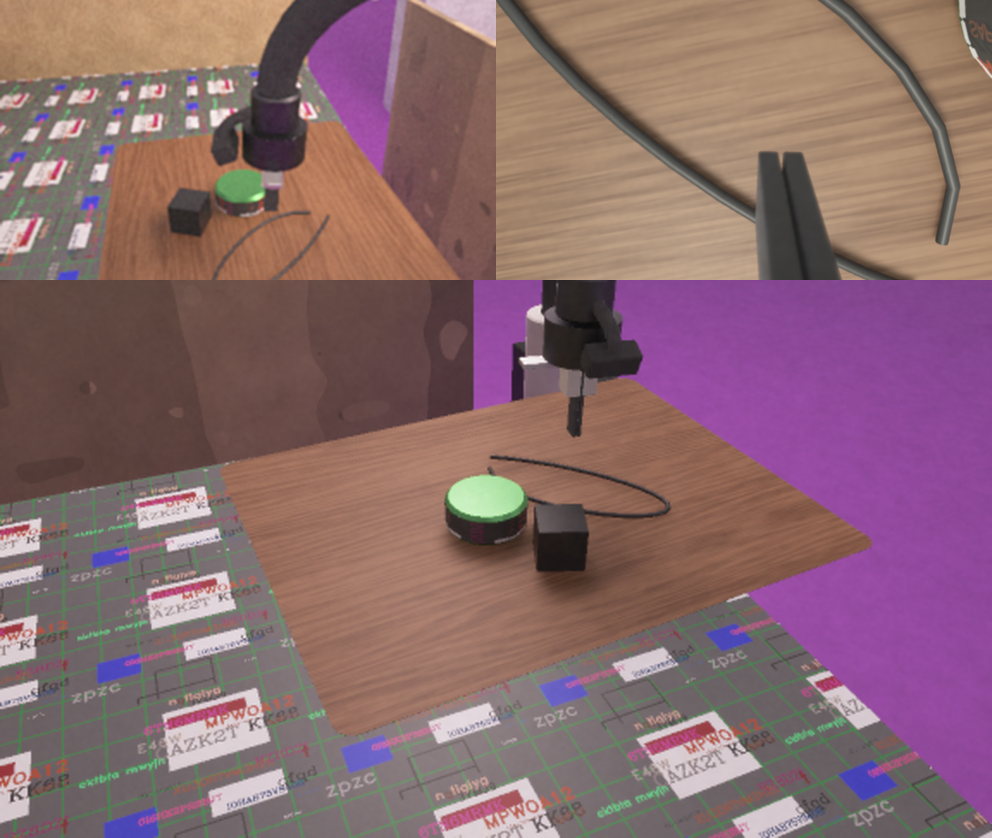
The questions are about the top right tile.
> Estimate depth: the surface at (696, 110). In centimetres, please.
16.7cm.
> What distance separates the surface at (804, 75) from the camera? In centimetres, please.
16.3cm.
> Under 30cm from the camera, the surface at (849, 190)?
Yes.
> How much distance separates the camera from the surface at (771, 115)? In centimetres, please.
16.9cm.
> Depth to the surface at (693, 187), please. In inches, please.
7.0in.
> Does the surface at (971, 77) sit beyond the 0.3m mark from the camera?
No.
